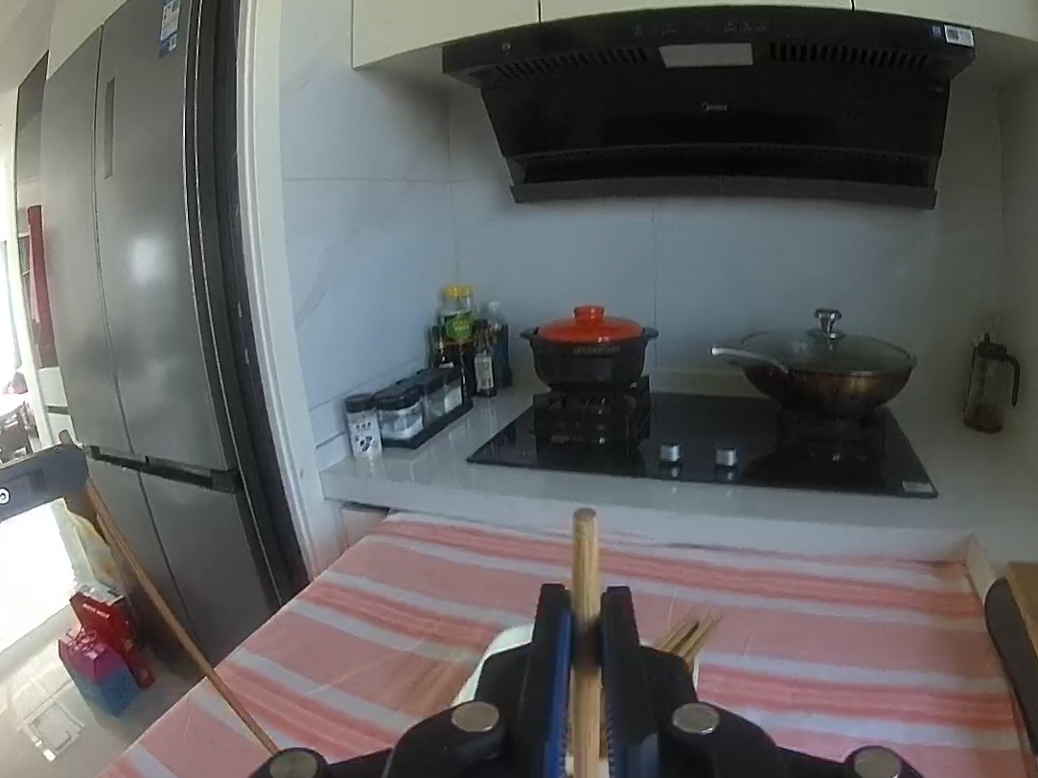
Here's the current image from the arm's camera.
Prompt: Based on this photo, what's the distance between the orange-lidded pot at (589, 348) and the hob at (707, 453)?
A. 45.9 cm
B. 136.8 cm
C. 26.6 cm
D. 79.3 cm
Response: C

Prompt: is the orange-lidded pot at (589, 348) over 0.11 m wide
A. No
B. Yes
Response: B

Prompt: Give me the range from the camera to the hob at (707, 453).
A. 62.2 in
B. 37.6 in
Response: B

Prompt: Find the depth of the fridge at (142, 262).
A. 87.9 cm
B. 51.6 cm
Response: A

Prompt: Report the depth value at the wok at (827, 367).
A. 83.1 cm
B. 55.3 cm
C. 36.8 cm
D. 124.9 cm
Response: A

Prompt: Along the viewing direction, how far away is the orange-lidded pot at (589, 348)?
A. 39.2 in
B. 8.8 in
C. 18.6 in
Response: A

